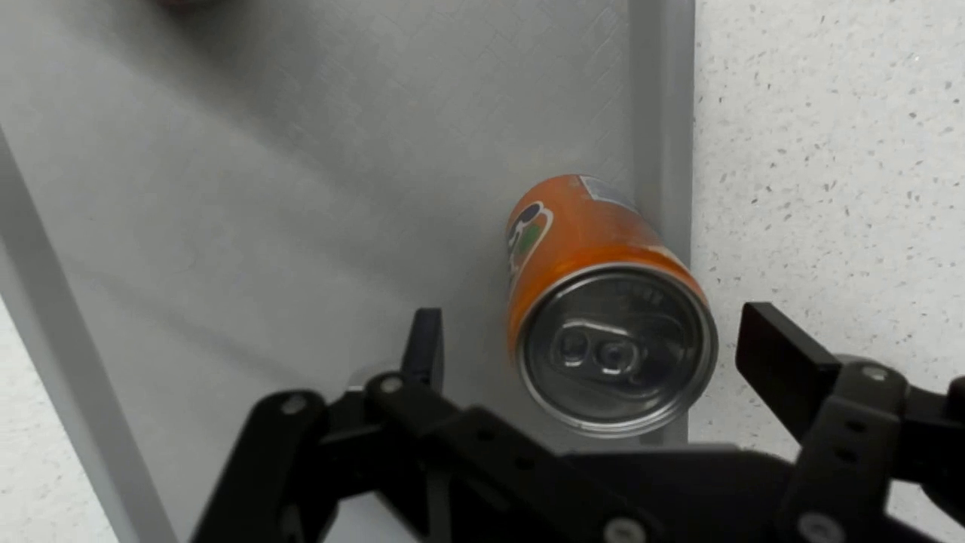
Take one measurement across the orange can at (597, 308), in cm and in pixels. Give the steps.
Actual span ~ 5.3 cm
Endpoints: (521, 377), (666, 248)
Apparent span = sqrt((666 - 521)**2 + (377 - 248)**2) = 194 px
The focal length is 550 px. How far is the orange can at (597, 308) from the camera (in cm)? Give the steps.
Distance from the camera = focal length * actual span / apparent span = 550 * 5.3 / 194 = 15.0 cm
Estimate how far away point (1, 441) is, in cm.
30.2
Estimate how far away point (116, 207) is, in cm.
24.7
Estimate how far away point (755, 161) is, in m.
0.232
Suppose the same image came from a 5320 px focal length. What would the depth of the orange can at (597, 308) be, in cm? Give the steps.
Distance from the camera = focal length * actual span / apparent span = 5320 * 5.3 / 194 = 145.3 cm
